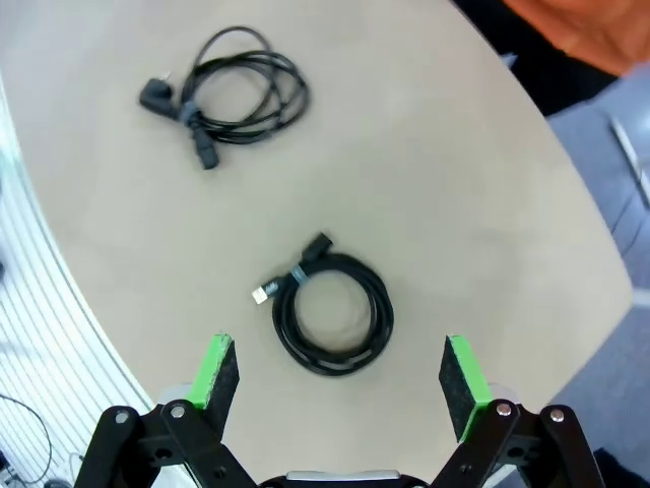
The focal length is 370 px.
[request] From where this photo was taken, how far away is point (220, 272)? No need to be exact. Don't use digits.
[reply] Three hundred eighty millimetres
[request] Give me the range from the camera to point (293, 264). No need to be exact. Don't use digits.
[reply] Three hundred eighty-four millimetres
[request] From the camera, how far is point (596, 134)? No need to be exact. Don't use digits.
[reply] One thousand three hundred sixty-five millimetres
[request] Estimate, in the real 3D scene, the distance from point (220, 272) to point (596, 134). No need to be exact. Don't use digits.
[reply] One thousand eight hundred twelve millimetres
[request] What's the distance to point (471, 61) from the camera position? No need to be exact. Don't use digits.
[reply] Four hundred millimetres
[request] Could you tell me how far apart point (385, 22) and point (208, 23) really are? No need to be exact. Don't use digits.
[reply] Two hundred twenty-one millimetres
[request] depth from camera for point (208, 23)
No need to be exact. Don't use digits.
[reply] Three hundred eighty-four millimetres
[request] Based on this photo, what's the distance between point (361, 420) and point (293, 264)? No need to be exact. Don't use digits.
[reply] One hundred ninety-one millimetres
